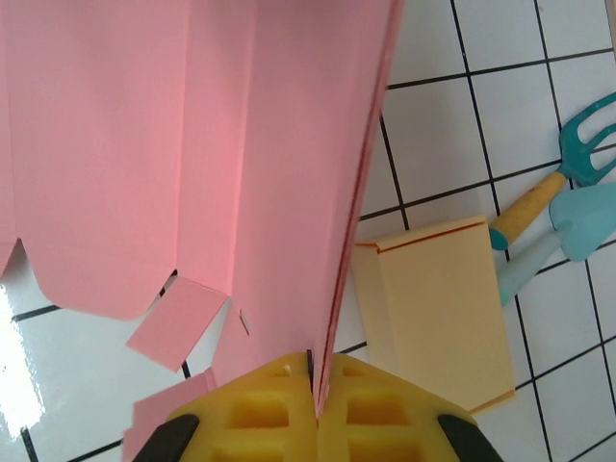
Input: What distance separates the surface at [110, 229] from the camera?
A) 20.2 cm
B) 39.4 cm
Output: A
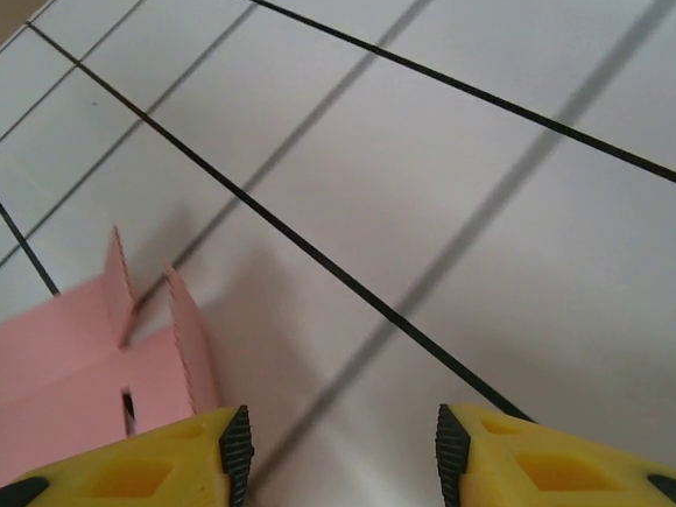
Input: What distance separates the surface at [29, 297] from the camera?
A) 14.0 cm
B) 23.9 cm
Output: B
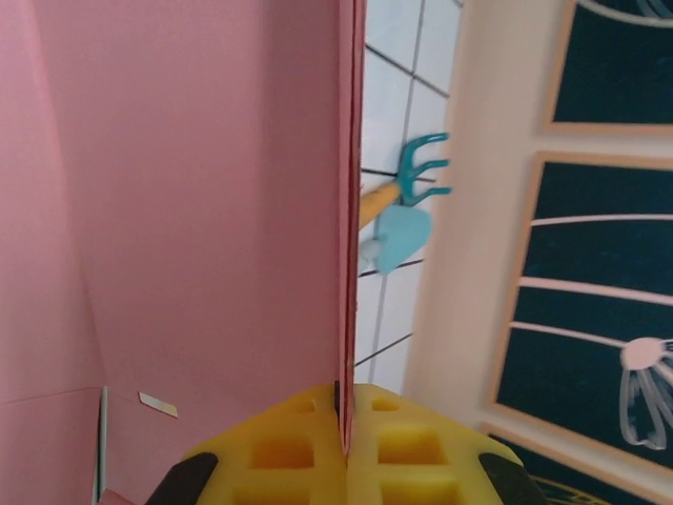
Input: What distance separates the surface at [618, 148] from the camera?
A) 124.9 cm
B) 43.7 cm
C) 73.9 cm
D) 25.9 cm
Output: B
